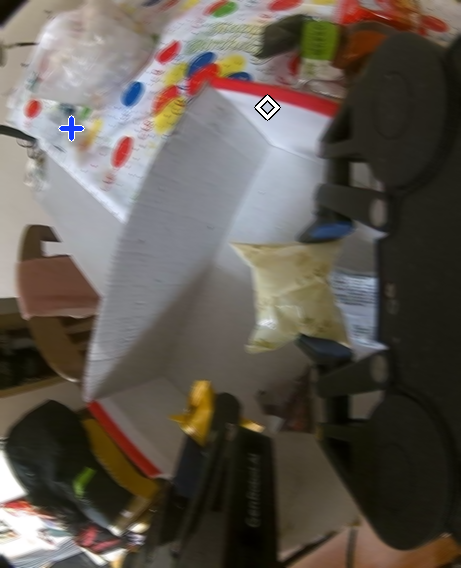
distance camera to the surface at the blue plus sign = 37.5 centimeters
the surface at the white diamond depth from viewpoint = 12.9 centimeters
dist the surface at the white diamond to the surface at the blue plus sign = 48.4 centimeters
